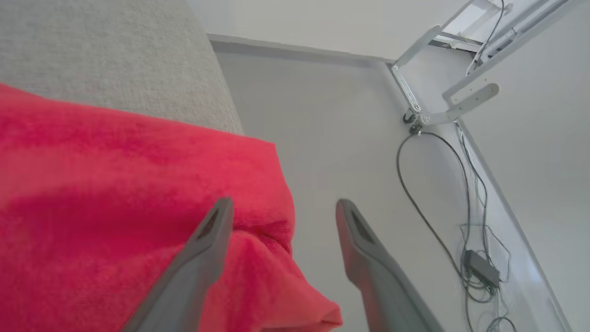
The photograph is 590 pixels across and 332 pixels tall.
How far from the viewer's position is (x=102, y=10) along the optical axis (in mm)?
207

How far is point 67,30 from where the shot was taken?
0.182 m

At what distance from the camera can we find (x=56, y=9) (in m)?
0.183

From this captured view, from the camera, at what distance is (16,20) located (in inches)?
6.25

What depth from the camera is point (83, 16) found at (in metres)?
0.195
